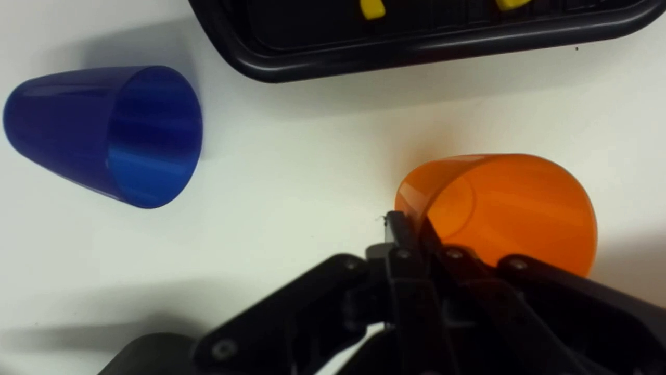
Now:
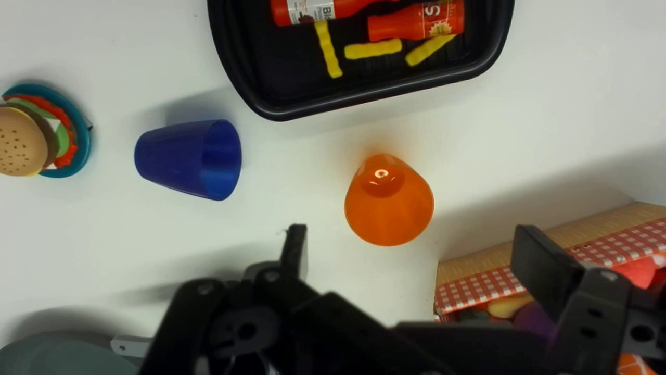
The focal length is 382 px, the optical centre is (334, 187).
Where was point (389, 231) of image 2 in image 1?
hidden
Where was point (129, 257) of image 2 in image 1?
[19, 279]
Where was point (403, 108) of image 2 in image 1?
[478, 86]
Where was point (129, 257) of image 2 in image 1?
[18, 279]
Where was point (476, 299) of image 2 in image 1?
out of view
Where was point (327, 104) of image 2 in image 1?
[355, 60]
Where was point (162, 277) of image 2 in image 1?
[69, 314]
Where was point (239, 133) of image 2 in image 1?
[201, 100]
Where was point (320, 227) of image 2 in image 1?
hidden
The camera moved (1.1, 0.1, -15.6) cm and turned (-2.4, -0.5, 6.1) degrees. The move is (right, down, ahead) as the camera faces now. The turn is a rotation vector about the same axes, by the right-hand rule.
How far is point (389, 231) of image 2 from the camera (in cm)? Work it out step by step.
In image 1: hidden, so can't triangulate
Estimated depth ≈ 35.1 cm
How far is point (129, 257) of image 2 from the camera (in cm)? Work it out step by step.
In image 1: (19, 279)
Lens distortion: small
Without the rotation = (19, 279) rotated by (2.4, 0.5, -6.1) degrees = (38, 294)
Disparity in x = 38 - 129 = -91 px
Pixels from centre = 38 - 334 = -296 px
Depth = (focal length × move right - pixels from centre × move ahead) / disparity = (382 × 1.1 - (-296) × (-15.6)) / (-91) = (420.2 - 4617.6) / (-91) = -4197.4 / (-91) = 46.1 cm
